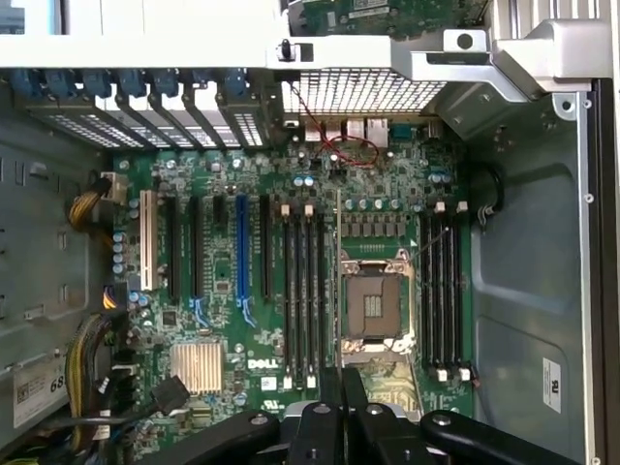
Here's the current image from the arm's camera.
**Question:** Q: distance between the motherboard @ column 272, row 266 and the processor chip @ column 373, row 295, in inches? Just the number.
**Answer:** 3.7

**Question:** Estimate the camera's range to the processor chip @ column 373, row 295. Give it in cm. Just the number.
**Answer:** 34.6

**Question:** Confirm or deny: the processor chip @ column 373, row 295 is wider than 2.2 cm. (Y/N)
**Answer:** Y

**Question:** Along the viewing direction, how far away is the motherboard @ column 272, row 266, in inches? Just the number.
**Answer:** 13.5

